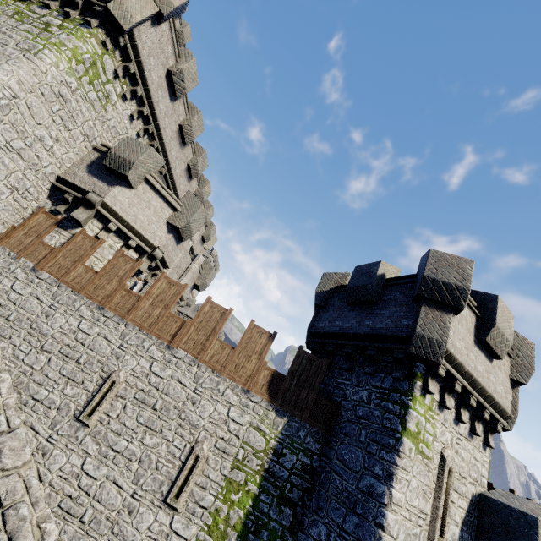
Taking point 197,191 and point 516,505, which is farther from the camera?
point 197,191

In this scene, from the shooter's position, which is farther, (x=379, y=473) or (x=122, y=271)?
(x=122, y=271)

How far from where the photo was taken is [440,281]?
8531mm

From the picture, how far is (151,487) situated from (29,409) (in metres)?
4.42

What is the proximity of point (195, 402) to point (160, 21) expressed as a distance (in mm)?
15862

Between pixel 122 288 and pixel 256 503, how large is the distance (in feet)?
27.0

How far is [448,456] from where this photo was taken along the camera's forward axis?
7797 mm

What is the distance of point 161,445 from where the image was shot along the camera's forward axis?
816 centimetres

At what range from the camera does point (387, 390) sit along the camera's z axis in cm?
825

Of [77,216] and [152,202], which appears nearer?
[77,216]

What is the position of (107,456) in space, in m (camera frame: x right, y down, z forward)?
(-4.76, 5.42, 7.91)

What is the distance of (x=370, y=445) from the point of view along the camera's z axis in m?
7.61

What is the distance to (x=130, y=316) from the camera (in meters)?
9.70

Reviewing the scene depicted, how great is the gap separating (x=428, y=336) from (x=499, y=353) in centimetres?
343

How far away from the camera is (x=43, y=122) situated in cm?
1016

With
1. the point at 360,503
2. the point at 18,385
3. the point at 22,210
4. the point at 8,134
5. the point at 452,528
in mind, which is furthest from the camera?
the point at 22,210

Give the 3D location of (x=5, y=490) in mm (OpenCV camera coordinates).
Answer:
(-6992, 5810, 7137)

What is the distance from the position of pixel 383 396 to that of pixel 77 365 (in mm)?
9819

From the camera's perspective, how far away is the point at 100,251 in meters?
11.8

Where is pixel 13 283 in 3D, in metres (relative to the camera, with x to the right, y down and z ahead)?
(-9.32, 0.48, 9.83)

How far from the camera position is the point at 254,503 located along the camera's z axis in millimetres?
7789

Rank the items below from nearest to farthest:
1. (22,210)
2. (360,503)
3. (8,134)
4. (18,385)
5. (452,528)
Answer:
1. (360,503)
2. (452,528)
3. (18,385)
4. (8,134)
5. (22,210)

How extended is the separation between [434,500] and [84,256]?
45.4 feet
